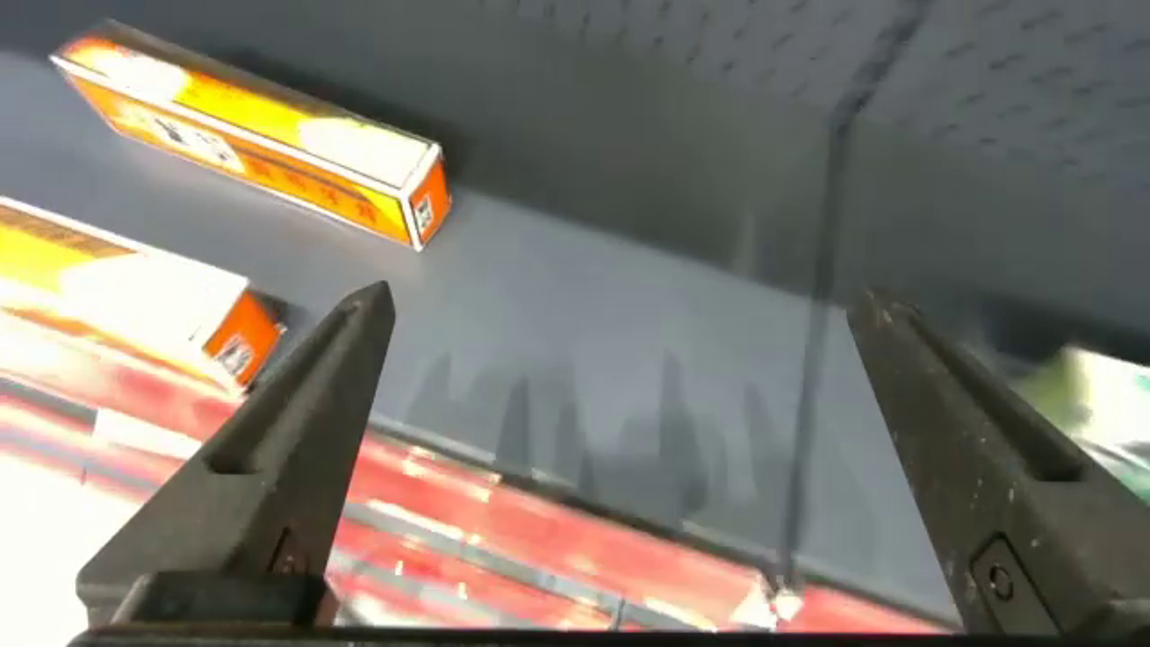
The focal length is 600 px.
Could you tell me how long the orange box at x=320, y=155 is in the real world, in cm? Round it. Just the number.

20

